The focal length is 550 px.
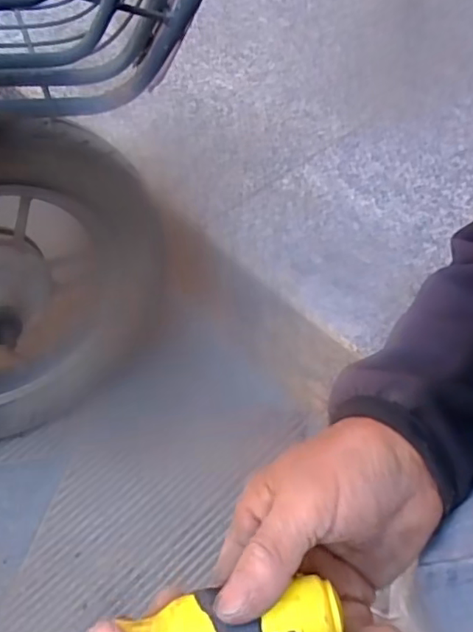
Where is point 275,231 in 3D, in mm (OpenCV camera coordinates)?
(45, -97, 623)

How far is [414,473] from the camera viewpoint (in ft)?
0.863

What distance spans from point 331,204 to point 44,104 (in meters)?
0.421

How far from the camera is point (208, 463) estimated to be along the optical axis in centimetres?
64.4

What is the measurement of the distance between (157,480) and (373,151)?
0.491 m

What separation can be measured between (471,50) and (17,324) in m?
0.821

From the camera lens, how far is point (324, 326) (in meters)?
0.550

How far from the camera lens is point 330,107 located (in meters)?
0.772

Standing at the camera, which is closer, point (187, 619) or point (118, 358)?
point (187, 619)

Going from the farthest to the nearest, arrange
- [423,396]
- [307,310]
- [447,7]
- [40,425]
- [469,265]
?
[447,7] → [40,425] → [307,310] → [469,265] → [423,396]

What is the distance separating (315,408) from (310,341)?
0.114 m

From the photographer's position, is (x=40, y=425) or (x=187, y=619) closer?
(x=187, y=619)

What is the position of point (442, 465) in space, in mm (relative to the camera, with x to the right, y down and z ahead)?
(98, 70, 274)

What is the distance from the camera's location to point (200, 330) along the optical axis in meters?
0.660

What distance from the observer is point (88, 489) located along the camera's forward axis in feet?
2.015

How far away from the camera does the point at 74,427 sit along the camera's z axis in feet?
2.112

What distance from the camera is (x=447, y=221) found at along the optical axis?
0.644 meters

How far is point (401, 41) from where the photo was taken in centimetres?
88.4

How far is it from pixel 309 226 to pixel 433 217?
14.7 cm

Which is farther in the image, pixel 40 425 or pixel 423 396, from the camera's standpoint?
pixel 40 425

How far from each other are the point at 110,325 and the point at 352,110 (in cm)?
45.7

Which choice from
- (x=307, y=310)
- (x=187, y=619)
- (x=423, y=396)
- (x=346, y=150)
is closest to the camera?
(x=187, y=619)

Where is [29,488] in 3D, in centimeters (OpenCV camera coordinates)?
(-22.9, 18.9, 60.7)
